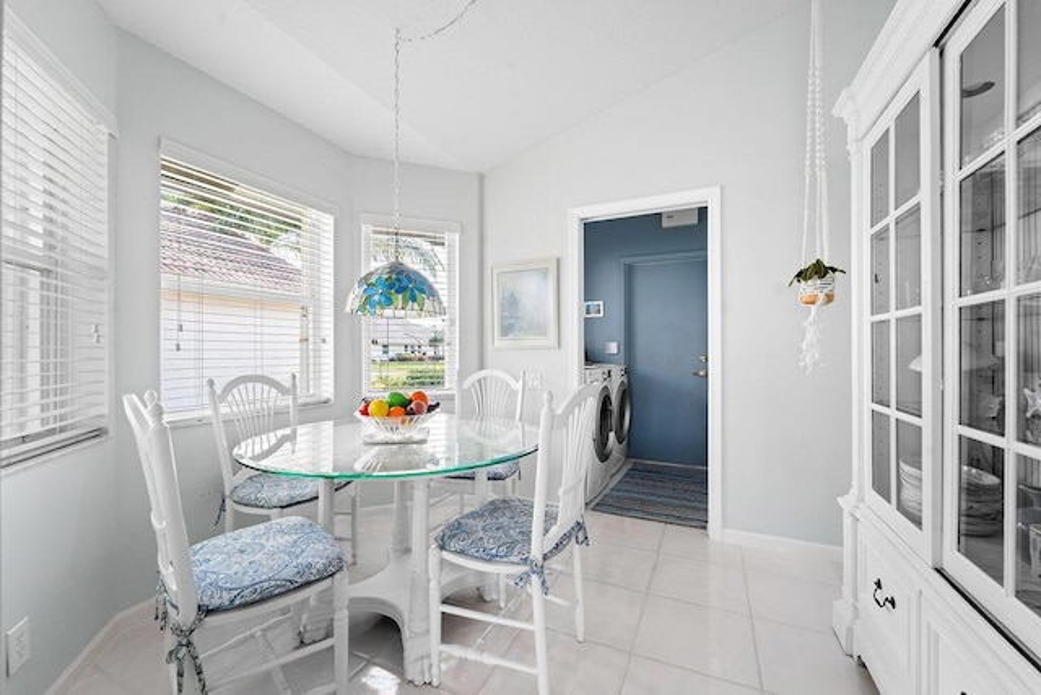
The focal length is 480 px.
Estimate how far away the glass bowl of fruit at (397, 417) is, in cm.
185.4
